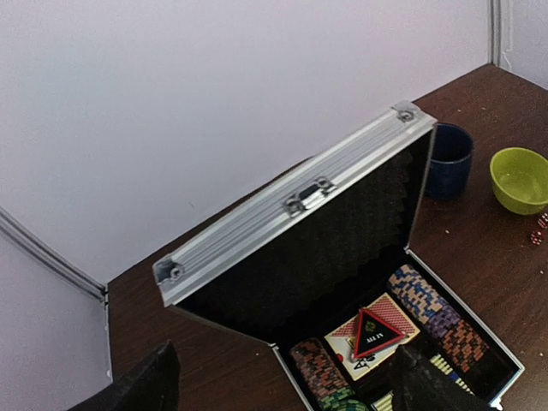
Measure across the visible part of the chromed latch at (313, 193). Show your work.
Real size ≈ 2.9 cm
Edge pixels: (287, 211), (331, 182)
Size in the image = √((331 − 287)² + (211 − 182)²) = 53 px
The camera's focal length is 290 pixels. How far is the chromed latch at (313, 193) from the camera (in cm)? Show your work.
Depth = focal length × real size ÷ size in the image = 290 × 2.9 ÷ 53 = 15.9 cm
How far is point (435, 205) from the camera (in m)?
0.394
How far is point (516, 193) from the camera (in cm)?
33.7
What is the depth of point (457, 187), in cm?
36.4
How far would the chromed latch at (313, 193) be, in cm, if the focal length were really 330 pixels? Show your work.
Depth = focal length × real size ÷ size in the image = 330 × 2.9 ÷ 53 = 18.1 cm
